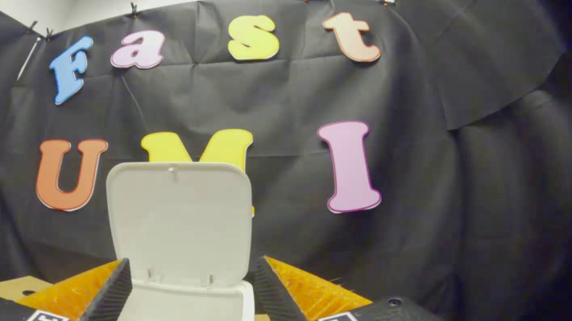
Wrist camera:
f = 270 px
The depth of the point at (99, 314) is 7 cm.
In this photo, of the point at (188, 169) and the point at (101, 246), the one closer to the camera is the point at (188, 169).
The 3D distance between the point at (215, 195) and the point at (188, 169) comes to 5 cm.
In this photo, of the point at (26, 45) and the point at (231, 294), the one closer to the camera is the point at (231, 294).
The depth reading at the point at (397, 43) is 86 cm.
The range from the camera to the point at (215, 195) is 32 cm.
